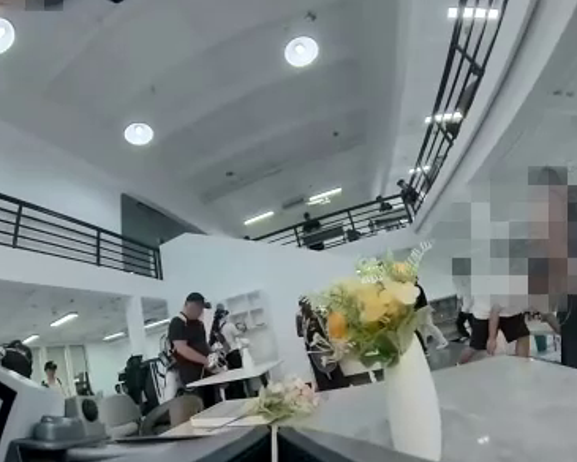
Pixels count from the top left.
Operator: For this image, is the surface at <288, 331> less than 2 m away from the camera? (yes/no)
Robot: no
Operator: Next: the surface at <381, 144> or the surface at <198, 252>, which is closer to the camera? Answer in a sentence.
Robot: The surface at <198, 252> is closer.
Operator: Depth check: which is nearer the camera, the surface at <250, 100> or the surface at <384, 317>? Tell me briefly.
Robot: the surface at <384, 317>
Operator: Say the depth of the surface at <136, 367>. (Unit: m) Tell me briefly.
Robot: Roughly 2.61 m.
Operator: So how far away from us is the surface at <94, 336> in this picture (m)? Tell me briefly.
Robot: 4.71 m.
